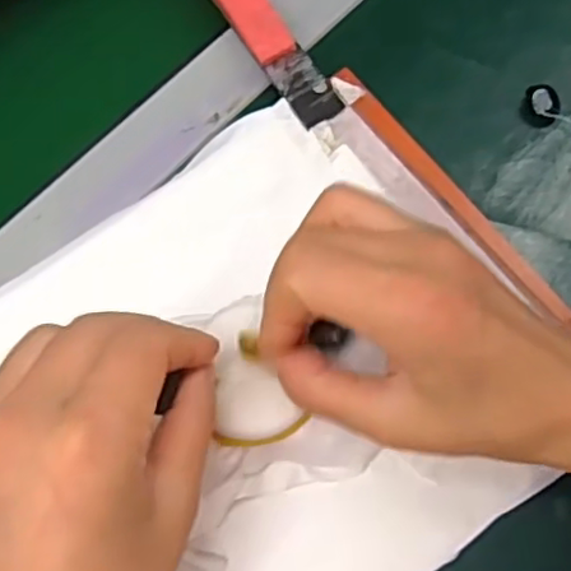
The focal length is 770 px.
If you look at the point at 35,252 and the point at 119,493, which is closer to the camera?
the point at 119,493

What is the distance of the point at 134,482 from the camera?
0.233 m

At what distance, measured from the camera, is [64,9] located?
0.440 meters

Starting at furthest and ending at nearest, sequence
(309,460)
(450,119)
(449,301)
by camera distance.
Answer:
(450,119) > (309,460) > (449,301)

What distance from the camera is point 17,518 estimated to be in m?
0.221

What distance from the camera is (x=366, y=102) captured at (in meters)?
0.373

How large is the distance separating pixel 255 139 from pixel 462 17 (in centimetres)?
12.8

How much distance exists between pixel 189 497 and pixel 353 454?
8.5 centimetres

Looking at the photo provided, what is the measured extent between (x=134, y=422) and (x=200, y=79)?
0.217 meters

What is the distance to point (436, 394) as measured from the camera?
25.6cm

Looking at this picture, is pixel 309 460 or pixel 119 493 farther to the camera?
pixel 309 460

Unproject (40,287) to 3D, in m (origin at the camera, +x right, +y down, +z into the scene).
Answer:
(-0.111, 0.000, 0.356)

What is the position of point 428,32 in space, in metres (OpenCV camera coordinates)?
(0.074, -0.132, 0.385)

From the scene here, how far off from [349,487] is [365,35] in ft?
0.735

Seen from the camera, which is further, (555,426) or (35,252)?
(35,252)

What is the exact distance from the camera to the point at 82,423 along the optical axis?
0.221 meters

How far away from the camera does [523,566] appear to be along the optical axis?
313 millimetres

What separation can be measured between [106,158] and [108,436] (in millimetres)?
195

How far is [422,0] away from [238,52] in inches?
3.97

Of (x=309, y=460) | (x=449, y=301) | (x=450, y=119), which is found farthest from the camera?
(x=450, y=119)

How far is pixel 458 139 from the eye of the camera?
0.370 m

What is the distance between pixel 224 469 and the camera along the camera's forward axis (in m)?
0.317

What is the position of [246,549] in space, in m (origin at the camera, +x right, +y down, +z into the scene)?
(-0.015, 0.105, 0.316)
